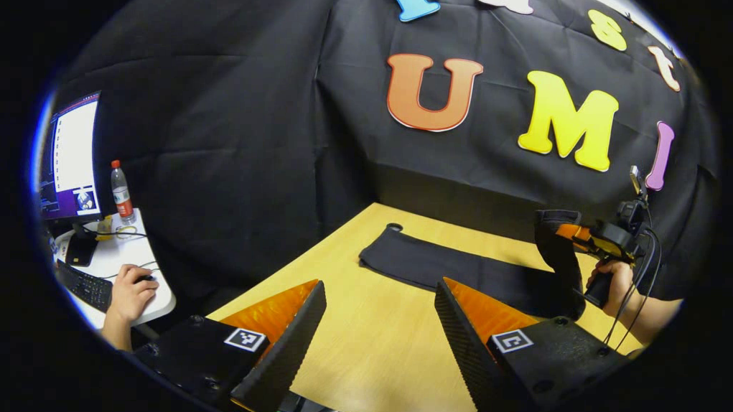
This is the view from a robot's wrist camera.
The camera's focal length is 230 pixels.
Camera-to-wooden table seen at (360, 352) range in mm?
Answer: 284 mm.
Work out how far the surface at (494, 53) is from the camera's viewpoint. Use mm.
Answer: 480 mm.
Find the difference in distance from the camera, the surface at (477, 58) versus the surface at (550, 288). Use mm.
Answer: 97 mm.
Can you tell how far the surface at (385, 58) is from the camera in mm?
Answer: 652 mm.
How far would I have to move to get from the wooden table seen at (360, 352) to the surface at (290, 64) in a straight line in mm?
Answer: 912 mm.
Camera-to-surface at (389, 207) range in mm?
Answer: 844 mm.
The surface at (477, 58) and the surface at (385, 58): distance in mm?
Answer: 322 mm.
